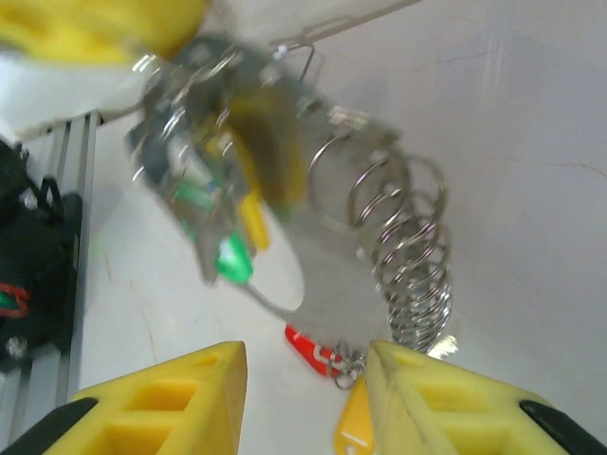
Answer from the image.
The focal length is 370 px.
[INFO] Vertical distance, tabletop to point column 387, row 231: 5.8 inches.
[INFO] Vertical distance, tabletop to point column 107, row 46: 8.0 inches.
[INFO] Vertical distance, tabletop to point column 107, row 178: 0.0 inches.
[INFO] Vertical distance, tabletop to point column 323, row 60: 0.0 inches.
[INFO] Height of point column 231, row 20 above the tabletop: 2.0 inches.
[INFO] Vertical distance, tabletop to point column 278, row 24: 0.8 inches.
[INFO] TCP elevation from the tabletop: 5.3 inches.
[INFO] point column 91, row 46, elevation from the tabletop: 8.0 inches.
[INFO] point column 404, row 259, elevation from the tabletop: 5.4 inches.
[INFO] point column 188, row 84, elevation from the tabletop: 7.6 inches.
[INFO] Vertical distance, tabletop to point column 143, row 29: 8.1 inches.
